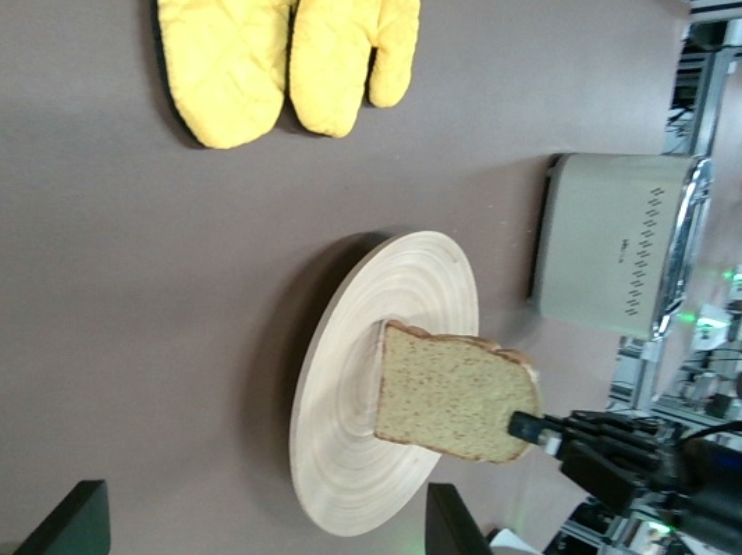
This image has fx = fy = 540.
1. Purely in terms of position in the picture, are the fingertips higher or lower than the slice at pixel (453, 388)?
In the picture, the fingertips appear lower than the slice at pixel (453, 388).
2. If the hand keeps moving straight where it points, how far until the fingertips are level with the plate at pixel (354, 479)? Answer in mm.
Still 352mm.
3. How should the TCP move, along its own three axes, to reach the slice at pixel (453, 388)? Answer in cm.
In the tool frame, the offset from the fingertips to the slice at pixel (453, 388) is 14.8cm to the right, 3.7cm down and 32.3cm forward.
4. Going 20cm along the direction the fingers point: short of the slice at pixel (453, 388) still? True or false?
True
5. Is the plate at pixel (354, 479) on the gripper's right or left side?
It's right for the plate at pixel (354, 479).
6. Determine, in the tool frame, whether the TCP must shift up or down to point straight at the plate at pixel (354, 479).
In the gripper's own frame, pointing straight at the plate at pixel (354, 479) requires the gripper to move down.
